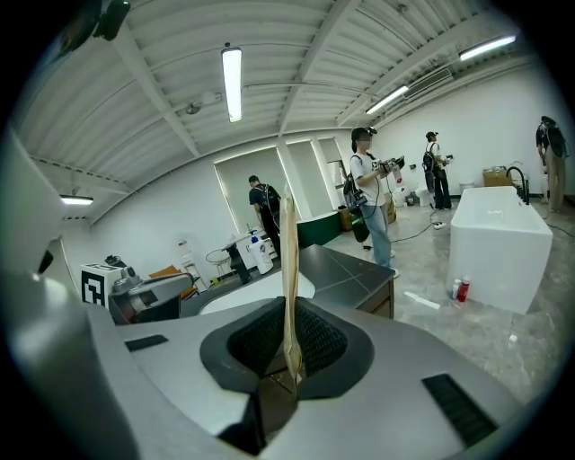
The actual distance between point 291,169 and point 287,152 is close to 1.6 feet.
The actual distance between point 199,160 and point 312,273 is close to 11.6 feet.
The actual distance between point 228,240 and point 294,163 is close to 8.3 feet.
The z-distance from the camera to point 199,160 is 8.6 feet.
Between point 294,163 and point 225,277, the one lying at greater depth is point 294,163.
